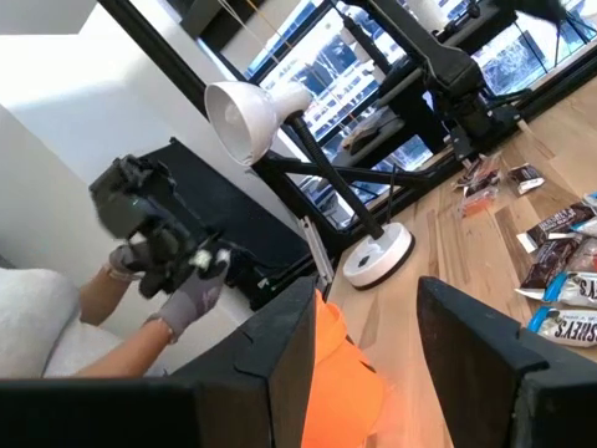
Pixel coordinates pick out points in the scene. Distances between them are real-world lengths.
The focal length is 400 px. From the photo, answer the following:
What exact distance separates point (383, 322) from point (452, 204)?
0.24m

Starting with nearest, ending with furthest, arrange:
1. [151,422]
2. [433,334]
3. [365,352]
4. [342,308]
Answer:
[151,422] < [433,334] < [365,352] < [342,308]

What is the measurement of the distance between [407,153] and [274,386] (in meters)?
1.26

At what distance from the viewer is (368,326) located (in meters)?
0.54

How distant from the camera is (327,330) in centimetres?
37.5

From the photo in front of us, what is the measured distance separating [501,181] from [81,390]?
60.9cm

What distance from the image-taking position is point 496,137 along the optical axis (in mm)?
669

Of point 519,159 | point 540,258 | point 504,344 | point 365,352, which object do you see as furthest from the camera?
point 519,159

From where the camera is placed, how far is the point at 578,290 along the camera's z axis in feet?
0.97

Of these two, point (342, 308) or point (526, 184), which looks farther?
point (342, 308)

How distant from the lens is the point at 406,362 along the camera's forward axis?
0.41 meters

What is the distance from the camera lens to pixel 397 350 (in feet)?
1.46

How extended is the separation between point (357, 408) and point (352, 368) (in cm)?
3.6

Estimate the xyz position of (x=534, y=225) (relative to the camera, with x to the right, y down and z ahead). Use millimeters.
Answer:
(250, 2, 411)

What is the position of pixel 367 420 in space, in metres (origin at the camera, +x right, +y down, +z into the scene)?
(0.066, 0.186, 0.380)

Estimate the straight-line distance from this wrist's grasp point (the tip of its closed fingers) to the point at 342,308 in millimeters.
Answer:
566

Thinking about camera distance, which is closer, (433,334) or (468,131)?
(433,334)

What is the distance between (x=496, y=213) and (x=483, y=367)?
484mm

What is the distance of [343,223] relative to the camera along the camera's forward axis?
0.91m

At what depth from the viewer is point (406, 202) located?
799mm

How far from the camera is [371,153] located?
130.3 cm

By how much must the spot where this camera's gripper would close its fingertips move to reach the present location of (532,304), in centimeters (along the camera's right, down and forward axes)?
(18.2, 5.0, 22.5)

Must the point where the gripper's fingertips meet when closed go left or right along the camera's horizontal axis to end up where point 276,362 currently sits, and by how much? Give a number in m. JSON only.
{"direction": "left", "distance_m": 0.023}

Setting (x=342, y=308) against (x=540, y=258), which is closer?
(x=540, y=258)

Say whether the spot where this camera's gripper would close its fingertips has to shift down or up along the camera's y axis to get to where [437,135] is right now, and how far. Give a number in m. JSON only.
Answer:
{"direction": "up", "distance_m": 0.278}

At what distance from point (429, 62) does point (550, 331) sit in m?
0.49

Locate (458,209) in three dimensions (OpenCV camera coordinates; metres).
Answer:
(0.242, -0.021, 0.597)
